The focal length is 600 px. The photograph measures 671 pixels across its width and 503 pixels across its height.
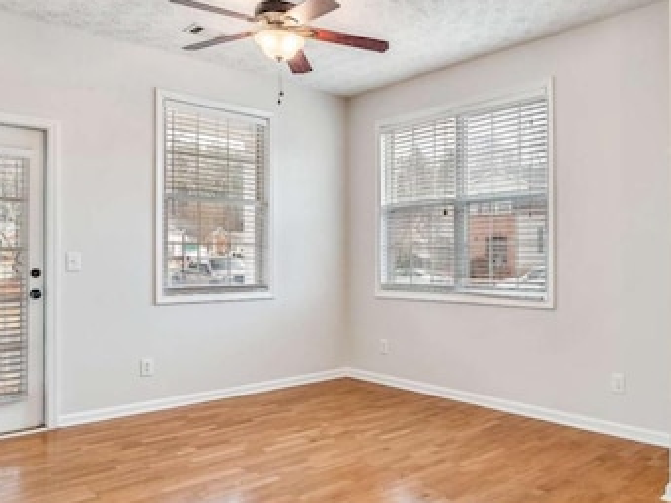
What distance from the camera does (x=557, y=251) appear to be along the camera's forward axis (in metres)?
3.99

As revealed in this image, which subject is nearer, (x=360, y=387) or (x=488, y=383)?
(x=488, y=383)

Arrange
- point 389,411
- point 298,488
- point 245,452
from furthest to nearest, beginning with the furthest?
point 389,411 → point 245,452 → point 298,488

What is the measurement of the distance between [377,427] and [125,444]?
1.58 meters

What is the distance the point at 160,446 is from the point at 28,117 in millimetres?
2330

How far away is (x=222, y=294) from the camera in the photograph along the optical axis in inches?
201

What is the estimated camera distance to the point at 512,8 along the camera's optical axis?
12.0 feet

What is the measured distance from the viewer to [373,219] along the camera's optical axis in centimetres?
560

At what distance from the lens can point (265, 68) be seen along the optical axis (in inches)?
202

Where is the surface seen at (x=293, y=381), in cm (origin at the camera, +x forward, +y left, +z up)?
(547, 35, -117)

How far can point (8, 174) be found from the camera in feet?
14.1

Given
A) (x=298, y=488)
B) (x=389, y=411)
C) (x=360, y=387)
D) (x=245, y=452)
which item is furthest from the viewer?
(x=360, y=387)

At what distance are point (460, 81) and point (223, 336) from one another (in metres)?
2.85

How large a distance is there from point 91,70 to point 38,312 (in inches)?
68.0

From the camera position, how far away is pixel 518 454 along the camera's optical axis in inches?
133

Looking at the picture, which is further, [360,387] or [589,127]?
[360,387]

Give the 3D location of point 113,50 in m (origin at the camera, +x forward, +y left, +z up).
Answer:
(4.62, 1.56, 1.45)

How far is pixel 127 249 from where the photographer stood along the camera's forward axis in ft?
15.4

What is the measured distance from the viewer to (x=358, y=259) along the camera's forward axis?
228 inches

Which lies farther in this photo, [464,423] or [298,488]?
[464,423]

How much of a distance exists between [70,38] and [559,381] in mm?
4144

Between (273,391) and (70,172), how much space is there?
2.32 metres

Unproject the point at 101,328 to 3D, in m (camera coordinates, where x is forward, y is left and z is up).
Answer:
(4.57, 1.63, -0.55)
